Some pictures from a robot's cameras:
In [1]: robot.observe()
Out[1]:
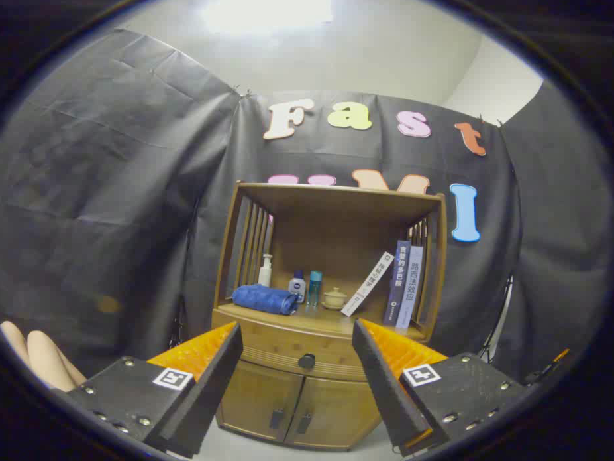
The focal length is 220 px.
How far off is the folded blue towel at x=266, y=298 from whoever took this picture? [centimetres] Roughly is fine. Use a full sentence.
The folded blue towel at x=266, y=298 appears at a camera distance of 56 cm.
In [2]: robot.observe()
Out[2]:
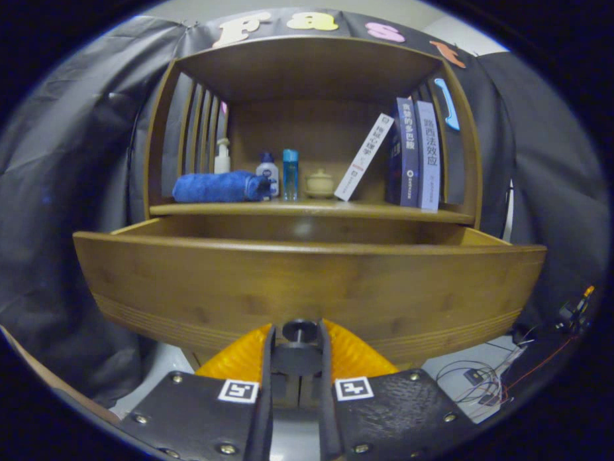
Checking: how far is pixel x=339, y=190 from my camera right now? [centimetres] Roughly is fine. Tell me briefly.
The camera sees pixel x=339, y=190 at a depth of 47 cm.
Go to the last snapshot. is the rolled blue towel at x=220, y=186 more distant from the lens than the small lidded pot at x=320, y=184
no
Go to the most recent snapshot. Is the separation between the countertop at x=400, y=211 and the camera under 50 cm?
yes
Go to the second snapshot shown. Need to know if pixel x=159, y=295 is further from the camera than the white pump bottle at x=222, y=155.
no
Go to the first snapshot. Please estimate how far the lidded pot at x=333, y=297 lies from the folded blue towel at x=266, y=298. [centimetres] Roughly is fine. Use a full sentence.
The direct distance between the lidded pot at x=333, y=297 and the folded blue towel at x=266, y=298 works out to 25 cm.
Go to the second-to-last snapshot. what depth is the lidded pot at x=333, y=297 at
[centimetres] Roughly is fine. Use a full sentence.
Along the camera's viewing axis, the lidded pot at x=333, y=297 is 70 cm out.
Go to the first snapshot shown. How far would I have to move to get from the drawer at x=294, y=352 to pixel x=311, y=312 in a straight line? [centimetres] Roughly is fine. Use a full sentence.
The vector from the drawer at x=294, y=352 to pixel x=311, y=312 has a length of 20 cm.
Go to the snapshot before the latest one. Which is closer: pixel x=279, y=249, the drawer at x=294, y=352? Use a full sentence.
Comparing pixel x=279, y=249 and the drawer at x=294, y=352, the smaller distance from the camera belongs to the drawer at x=294, y=352.
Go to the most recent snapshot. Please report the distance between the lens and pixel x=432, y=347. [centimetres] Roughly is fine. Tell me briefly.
The camera sees pixel x=432, y=347 at a depth of 15 cm.
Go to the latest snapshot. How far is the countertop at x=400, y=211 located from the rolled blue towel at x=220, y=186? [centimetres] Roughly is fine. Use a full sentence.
From the countertop at x=400, y=211 to the rolled blue towel at x=220, y=186 it is 29 cm.
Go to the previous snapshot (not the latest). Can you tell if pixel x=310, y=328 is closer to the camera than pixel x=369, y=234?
yes
